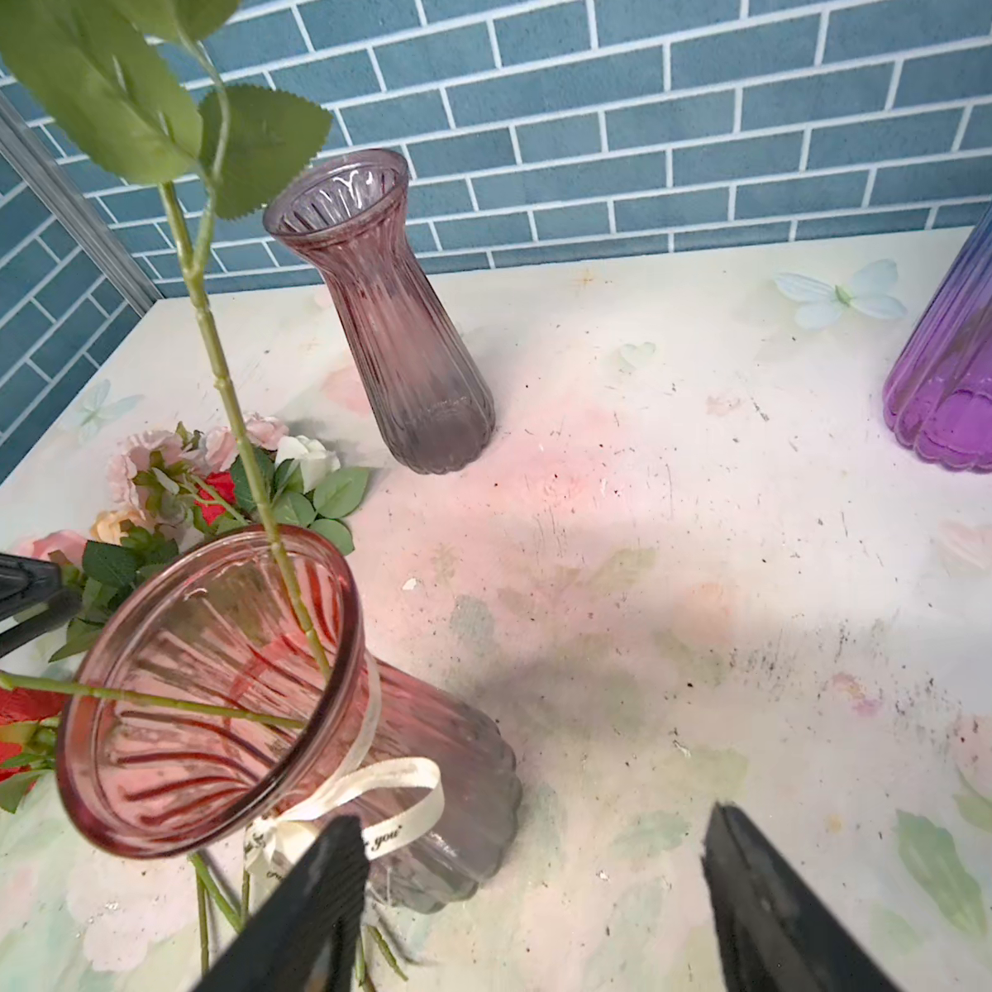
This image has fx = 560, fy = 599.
### Which side of the white ribbon at (391, 833), left or right from the camera's view, can a gripper come in from sideways with no risk of bumping the pink vase at (151, 774)?
right

### After turning the image 90 degrees counterclockwise, is the pink vase at (151, 774) below or above the white ribbon at (391, 833)?
below

